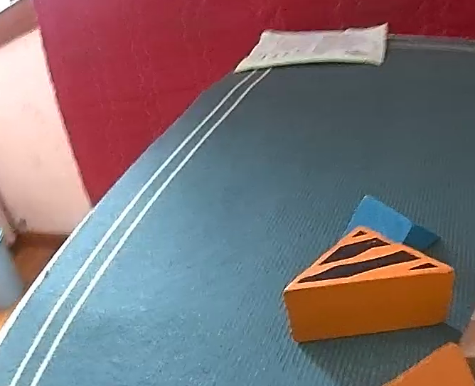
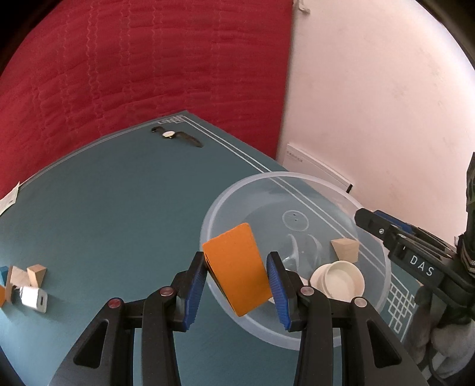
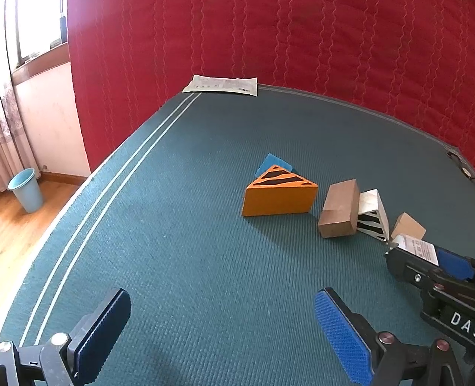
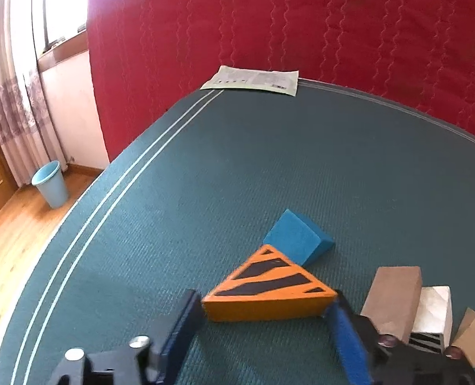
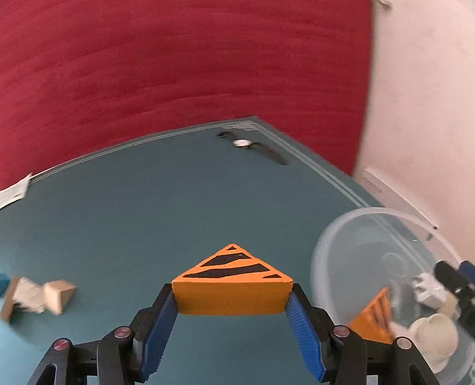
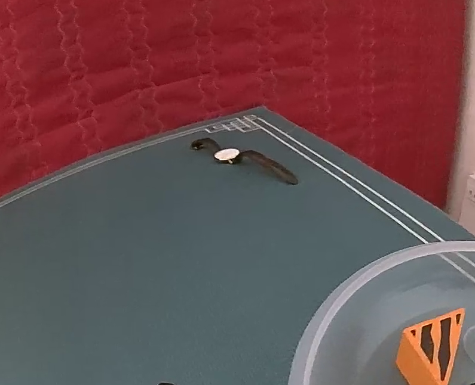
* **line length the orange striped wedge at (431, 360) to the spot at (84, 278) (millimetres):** 269
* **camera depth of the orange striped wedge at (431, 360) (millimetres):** 139
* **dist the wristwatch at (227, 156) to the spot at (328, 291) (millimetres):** 238
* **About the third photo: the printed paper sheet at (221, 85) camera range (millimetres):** 440
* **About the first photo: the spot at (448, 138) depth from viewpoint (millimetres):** 257
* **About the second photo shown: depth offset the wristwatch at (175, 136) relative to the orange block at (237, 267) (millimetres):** 281
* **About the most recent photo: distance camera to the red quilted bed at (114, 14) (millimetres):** 491
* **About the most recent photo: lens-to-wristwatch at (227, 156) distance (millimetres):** 433
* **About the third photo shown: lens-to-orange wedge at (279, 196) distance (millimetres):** 171
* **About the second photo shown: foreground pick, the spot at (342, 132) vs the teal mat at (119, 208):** teal mat at (119, 208)
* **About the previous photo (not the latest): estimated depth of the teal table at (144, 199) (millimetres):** 310
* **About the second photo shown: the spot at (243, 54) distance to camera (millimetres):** 497
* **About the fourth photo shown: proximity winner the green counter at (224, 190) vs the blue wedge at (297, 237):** blue wedge
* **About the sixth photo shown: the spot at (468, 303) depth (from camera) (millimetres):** 195
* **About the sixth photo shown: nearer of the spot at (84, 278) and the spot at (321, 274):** spot at (321, 274)
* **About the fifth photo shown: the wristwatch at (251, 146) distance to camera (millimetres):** 439
